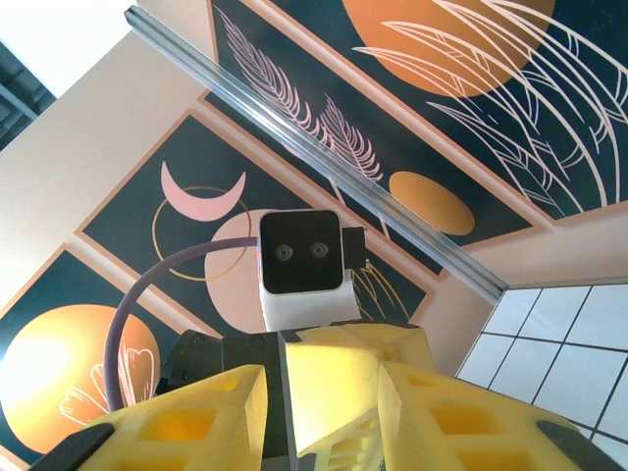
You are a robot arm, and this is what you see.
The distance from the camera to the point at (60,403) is 66.6cm.
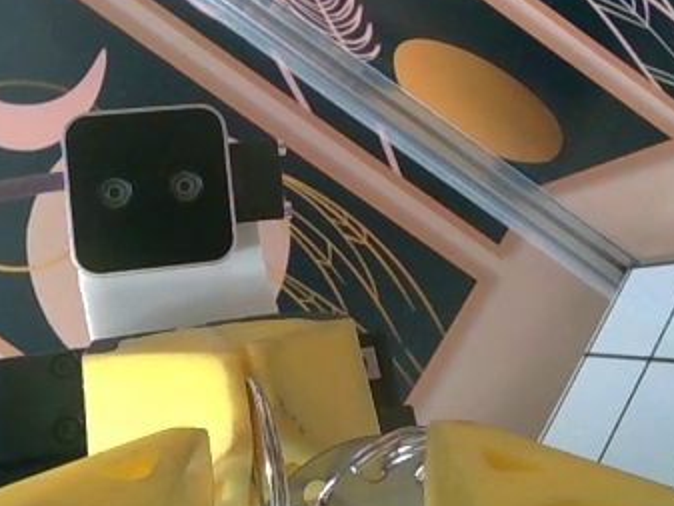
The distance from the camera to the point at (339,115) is 81.4cm.
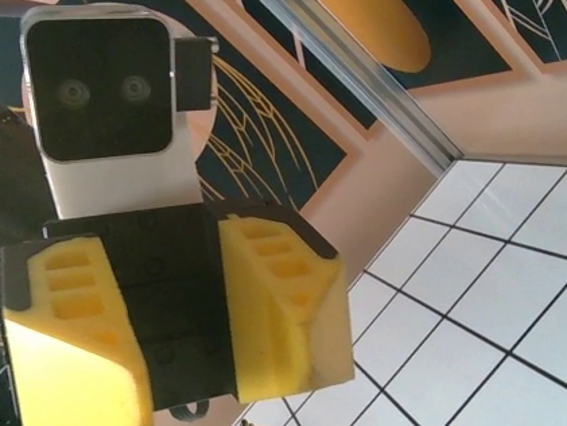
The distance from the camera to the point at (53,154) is 16.0cm.
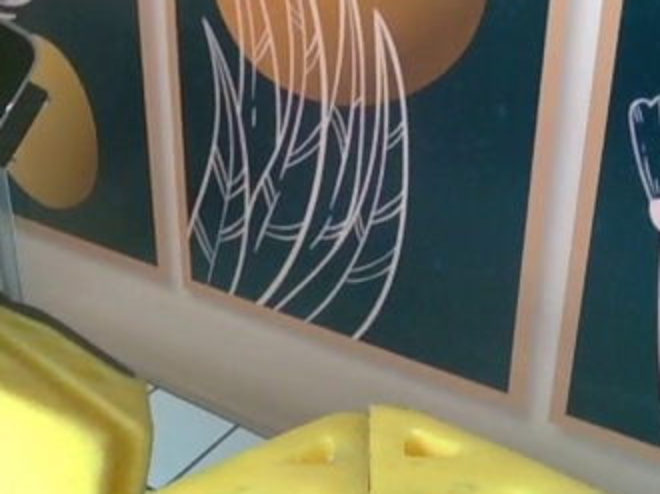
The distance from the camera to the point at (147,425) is 13.7cm.
